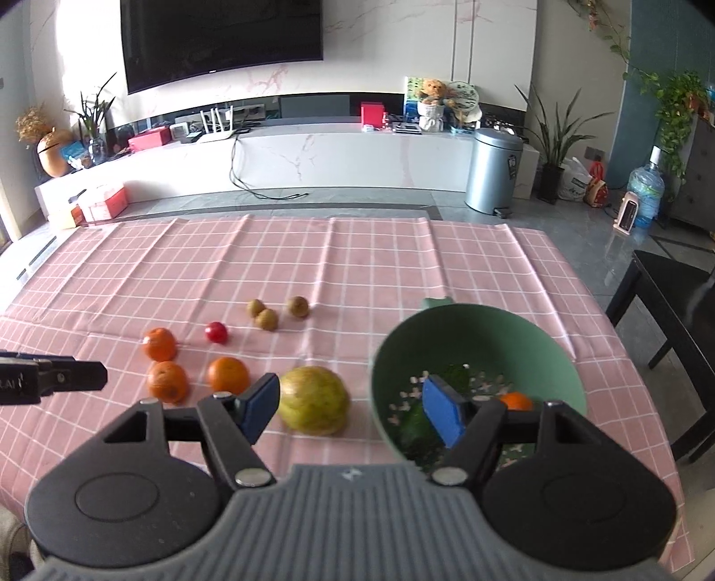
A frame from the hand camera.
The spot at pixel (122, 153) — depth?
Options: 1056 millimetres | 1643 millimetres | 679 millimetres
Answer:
1643 millimetres
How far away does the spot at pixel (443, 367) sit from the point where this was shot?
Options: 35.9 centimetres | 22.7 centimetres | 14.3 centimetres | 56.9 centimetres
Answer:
35.9 centimetres
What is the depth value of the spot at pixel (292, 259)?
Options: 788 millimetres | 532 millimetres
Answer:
532 millimetres
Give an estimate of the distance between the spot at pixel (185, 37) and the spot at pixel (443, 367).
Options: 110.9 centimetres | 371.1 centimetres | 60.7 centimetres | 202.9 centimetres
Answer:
202.9 centimetres
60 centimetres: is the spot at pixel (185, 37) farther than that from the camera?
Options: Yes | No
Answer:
Yes
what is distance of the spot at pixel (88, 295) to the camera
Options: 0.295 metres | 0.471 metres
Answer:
0.471 metres
